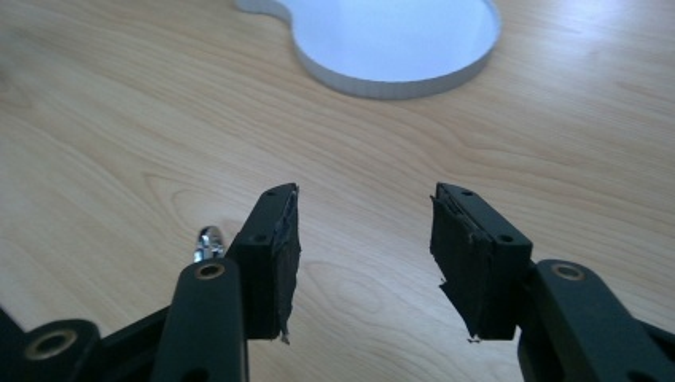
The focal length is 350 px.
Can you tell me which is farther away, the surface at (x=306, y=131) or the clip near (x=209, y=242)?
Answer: the surface at (x=306, y=131)
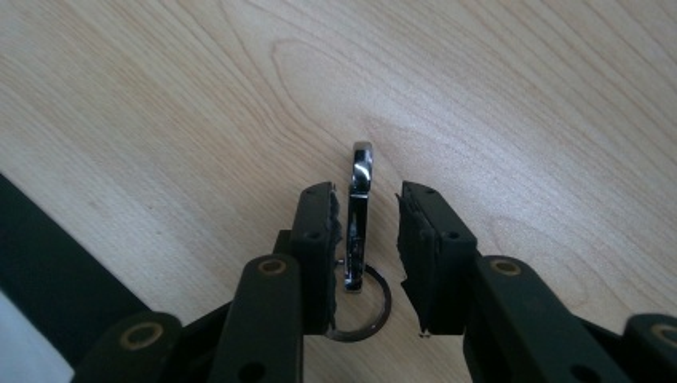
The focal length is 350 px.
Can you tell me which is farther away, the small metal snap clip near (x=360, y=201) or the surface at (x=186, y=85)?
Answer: the surface at (x=186, y=85)
